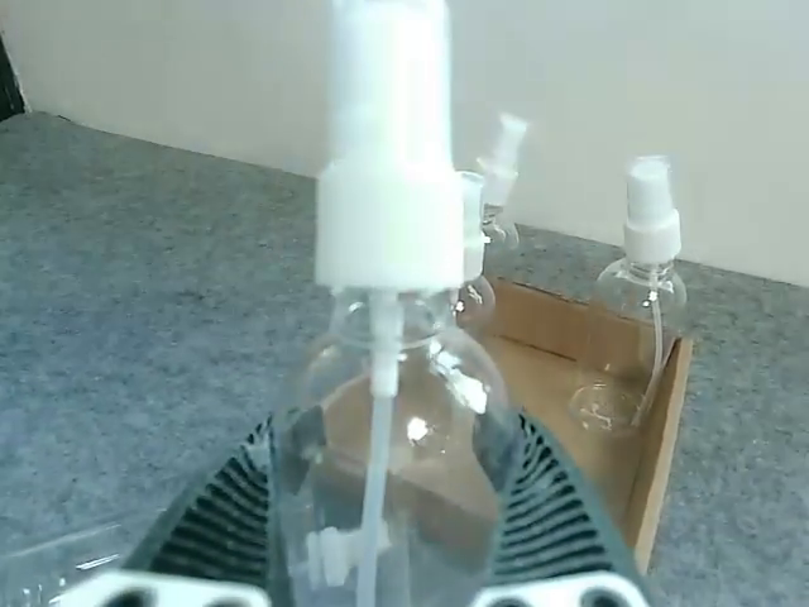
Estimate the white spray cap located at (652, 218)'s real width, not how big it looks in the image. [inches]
0.8 inches

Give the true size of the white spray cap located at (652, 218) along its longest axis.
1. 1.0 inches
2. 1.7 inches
2.

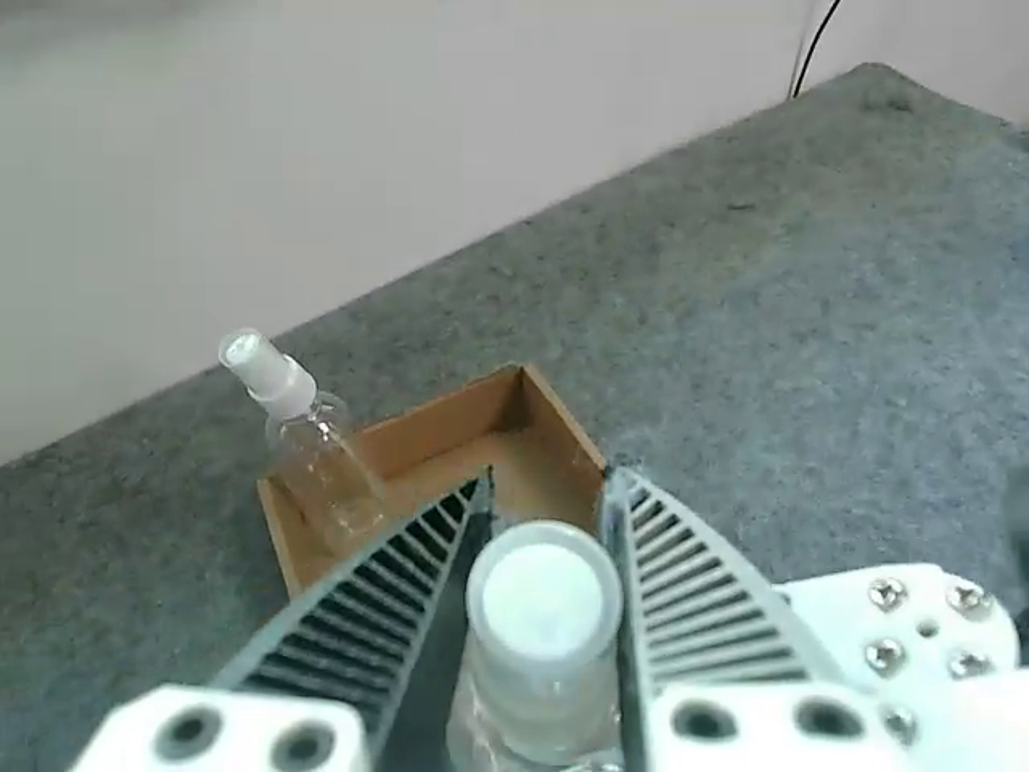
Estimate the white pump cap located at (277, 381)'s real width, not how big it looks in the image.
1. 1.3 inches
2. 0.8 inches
2.

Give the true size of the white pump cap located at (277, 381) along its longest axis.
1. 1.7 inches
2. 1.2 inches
1.

